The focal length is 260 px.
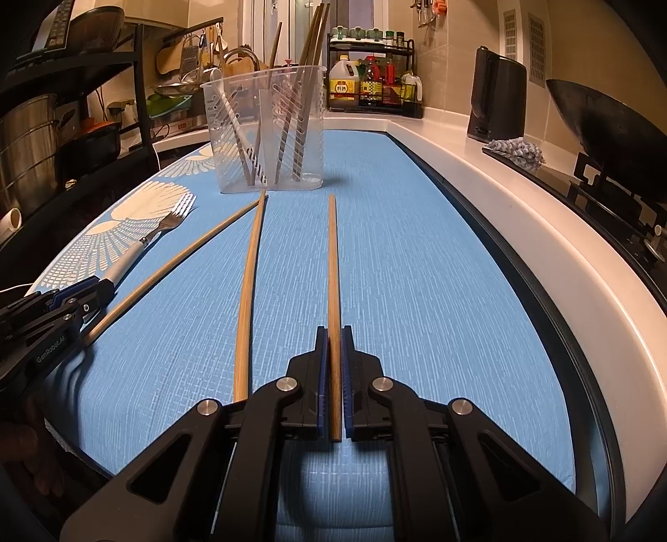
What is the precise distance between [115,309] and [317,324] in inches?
5.81

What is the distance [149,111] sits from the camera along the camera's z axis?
0.824 m

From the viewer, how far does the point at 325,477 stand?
76mm

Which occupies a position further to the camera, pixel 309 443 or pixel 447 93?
pixel 447 93

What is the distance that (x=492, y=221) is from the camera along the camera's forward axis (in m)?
0.200

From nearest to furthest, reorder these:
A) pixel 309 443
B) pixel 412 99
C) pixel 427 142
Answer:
pixel 309 443 → pixel 427 142 → pixel 412 99

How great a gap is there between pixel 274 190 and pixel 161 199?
0.583ft

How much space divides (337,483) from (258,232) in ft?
0.630

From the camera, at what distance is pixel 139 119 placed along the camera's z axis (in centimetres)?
55.7

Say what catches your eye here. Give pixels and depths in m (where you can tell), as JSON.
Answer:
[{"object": "dark kettle", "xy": [495, 96], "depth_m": 0.381}, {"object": "wok", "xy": [600, 121]}]

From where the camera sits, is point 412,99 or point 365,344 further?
point 412,99

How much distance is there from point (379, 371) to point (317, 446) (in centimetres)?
4.1

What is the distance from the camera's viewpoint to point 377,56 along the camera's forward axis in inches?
34.13

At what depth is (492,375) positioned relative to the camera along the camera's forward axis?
0.108m

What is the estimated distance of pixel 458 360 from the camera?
11.8 cm

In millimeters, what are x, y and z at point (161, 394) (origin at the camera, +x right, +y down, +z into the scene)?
(-85, 61, 95)

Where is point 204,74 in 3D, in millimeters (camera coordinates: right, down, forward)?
(-655, -1007, 882)

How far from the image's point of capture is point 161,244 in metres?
0.210
